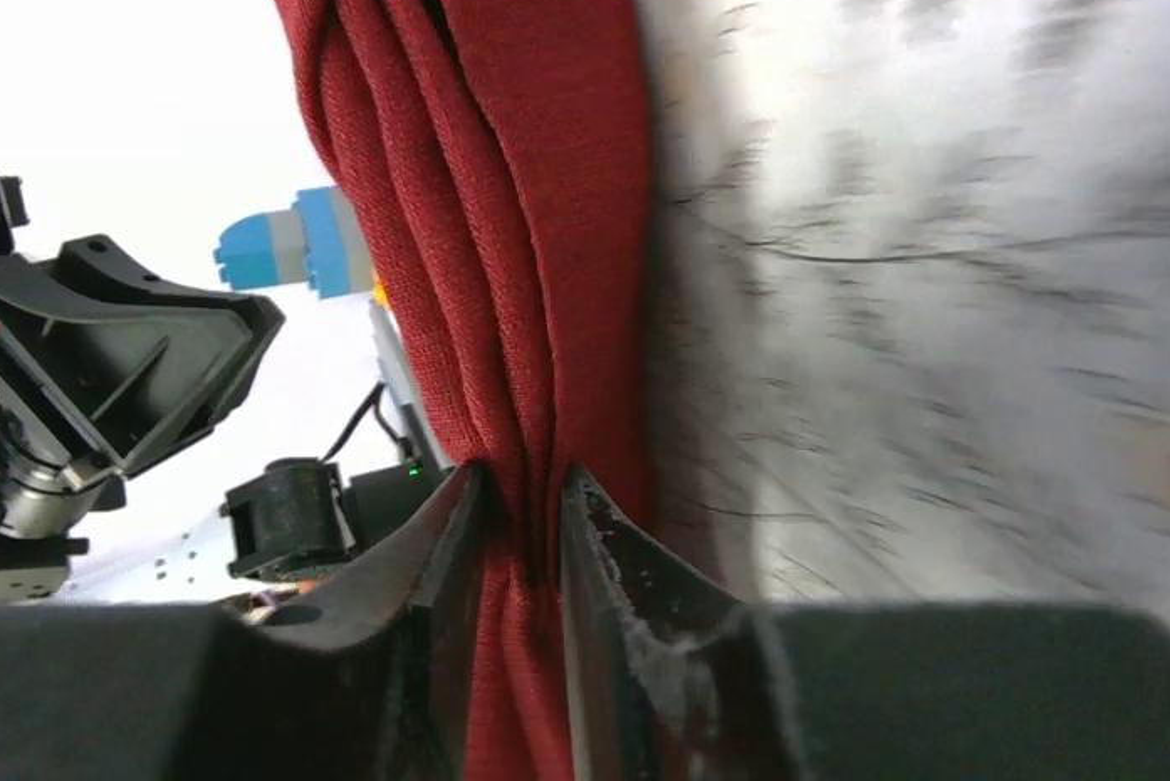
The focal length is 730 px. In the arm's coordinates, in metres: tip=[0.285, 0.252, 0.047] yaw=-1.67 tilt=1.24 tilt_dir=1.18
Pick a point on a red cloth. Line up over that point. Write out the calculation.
Red cloth: at (470, 76)
Where the gripper would land: (714, 427)
Gap right in the image ≈ -0.024 m
Gap up in the image ≈ 0.073 m
Image right, in the arm's axes = (cos(yaw), sin(yaw)) = (cos(-1.67), sin(-1.67)) = (-0.099, -0.995)
Image up, in the arm's axes = (-sin(yaw), cos(yaw)) = (0.995, -0.099)
Move = gap right · image right + gap up · image up = -0.024 · (-0.099, -0.995) + 0.073 · (0.995, -0.099) = (0.075, 0.017) m
Target = tip + move = (0.285, 0.252) + (0.075, 0.017) = (0.360, 0.269) m
Length of the move = √(0.075² + 0.017²) = 0.077 m
Already lined up (within 0.02 m)? 0.077 ≥ 0.02, so no
